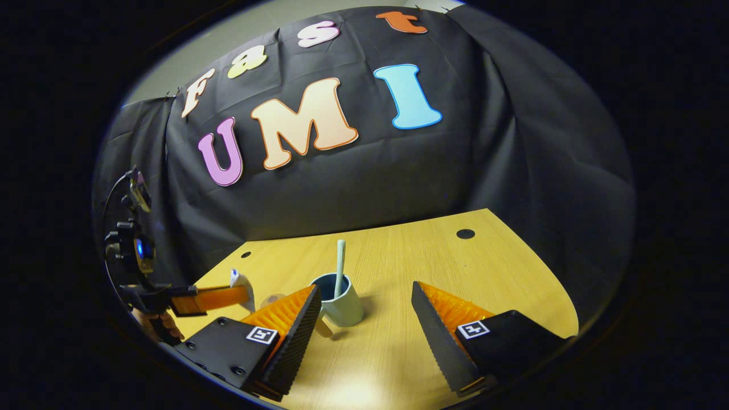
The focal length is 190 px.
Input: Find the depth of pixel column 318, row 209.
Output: 641mm
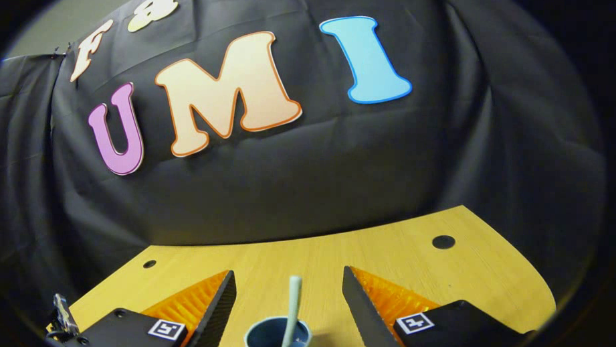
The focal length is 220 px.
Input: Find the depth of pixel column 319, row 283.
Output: 364mm
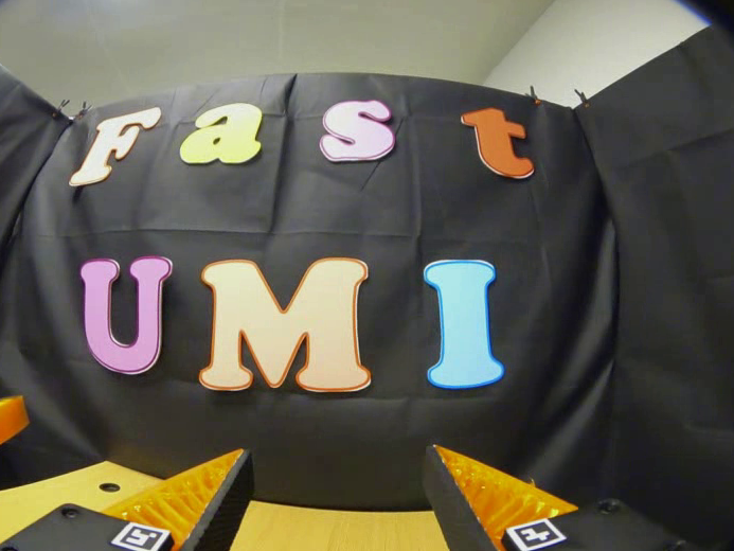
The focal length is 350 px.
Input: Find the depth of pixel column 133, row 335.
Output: 592mm
